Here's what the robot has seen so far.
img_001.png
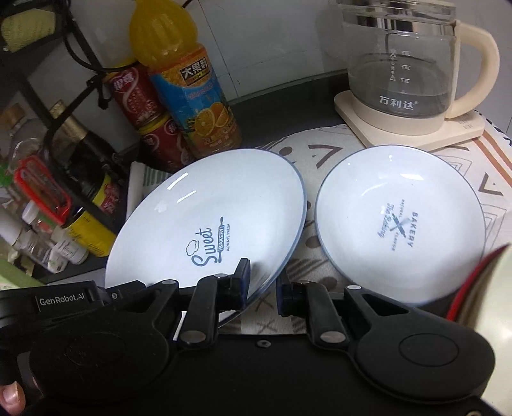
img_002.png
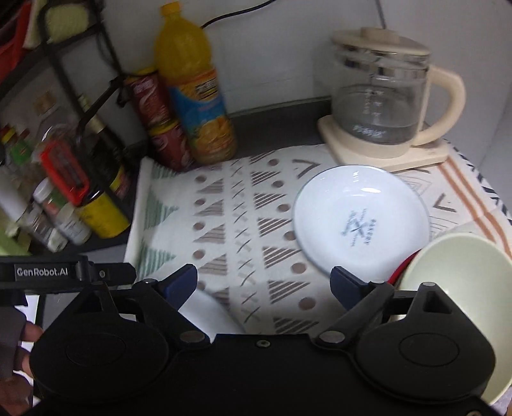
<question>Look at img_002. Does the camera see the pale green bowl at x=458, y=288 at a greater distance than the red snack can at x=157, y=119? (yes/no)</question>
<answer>no</answer>
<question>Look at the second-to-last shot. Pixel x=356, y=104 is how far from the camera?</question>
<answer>27.6 centimeters</answer>
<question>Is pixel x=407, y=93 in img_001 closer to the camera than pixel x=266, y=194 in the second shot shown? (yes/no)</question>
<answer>yes</answer>
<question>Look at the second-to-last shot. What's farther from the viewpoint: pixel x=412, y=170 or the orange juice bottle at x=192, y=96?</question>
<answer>the orange juice bottle at x=192, y=96</answer>
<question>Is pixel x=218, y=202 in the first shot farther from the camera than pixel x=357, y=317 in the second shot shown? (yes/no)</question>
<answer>yes</answer>
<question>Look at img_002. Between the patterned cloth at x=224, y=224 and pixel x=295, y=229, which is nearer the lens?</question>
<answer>pixel x=295, y=229</answer>
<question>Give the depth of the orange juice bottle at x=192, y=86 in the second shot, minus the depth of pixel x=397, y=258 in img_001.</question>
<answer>9.6 centimeters</answer>
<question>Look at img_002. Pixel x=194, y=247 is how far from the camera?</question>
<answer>30.8 centimeters</answer>
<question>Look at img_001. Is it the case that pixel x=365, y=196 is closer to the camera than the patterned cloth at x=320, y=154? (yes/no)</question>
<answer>yes</answer>
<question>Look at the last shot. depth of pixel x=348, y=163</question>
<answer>33.0 centimeters</answer>
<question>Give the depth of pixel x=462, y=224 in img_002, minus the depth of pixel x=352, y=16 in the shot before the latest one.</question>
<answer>8.0 centimeters</answer>
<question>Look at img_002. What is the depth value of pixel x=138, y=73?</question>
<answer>28.3 centimeters</answer>
